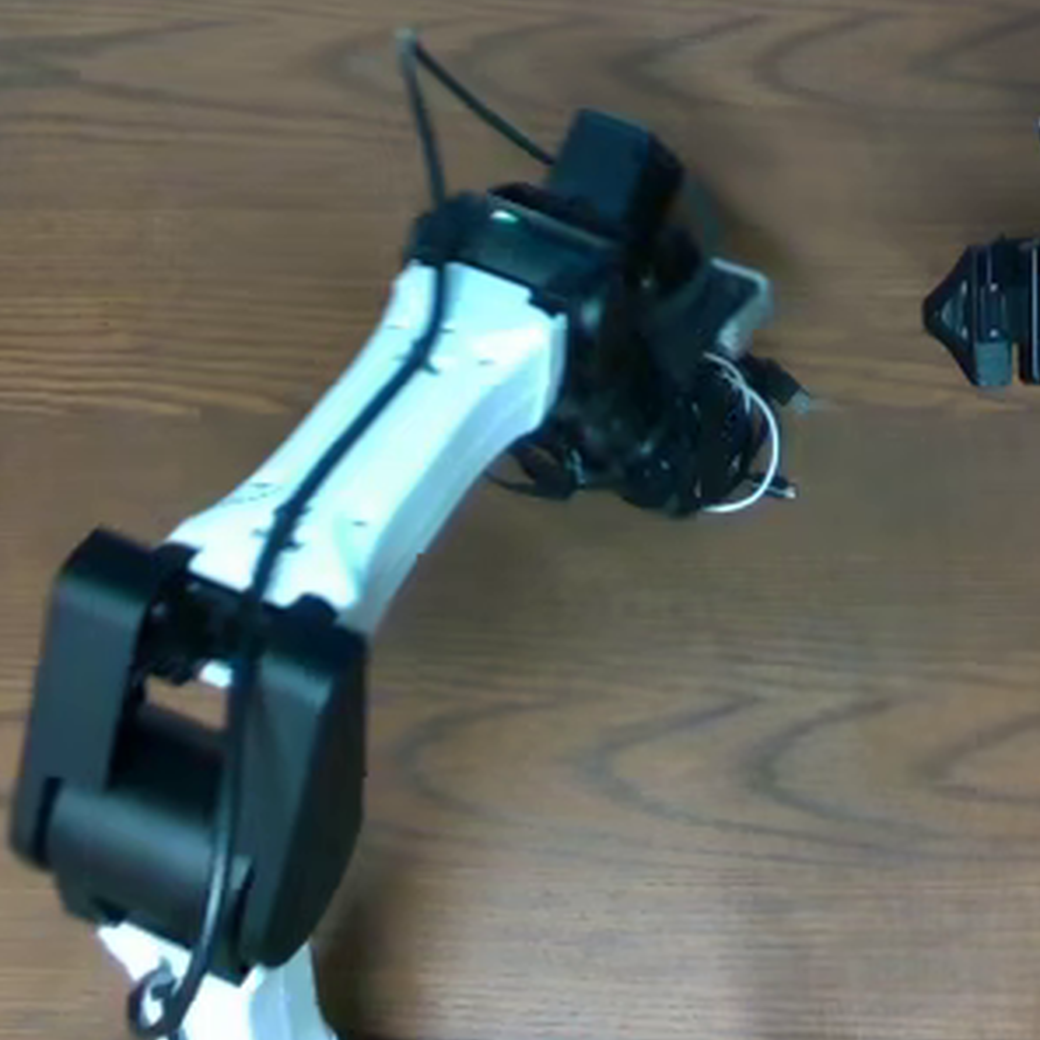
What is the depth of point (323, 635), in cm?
46.4
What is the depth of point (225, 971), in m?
0.504
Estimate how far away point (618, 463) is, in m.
0.767
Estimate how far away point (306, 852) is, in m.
0.486
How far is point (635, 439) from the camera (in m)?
0.750
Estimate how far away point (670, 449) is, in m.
0.765
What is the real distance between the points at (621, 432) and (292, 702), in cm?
31.3
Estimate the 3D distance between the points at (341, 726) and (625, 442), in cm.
30.3
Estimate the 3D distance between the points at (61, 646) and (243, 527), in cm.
6.3
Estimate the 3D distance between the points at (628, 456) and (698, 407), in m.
0.041
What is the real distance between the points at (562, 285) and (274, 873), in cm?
24.2
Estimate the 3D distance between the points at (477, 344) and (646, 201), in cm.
16.6
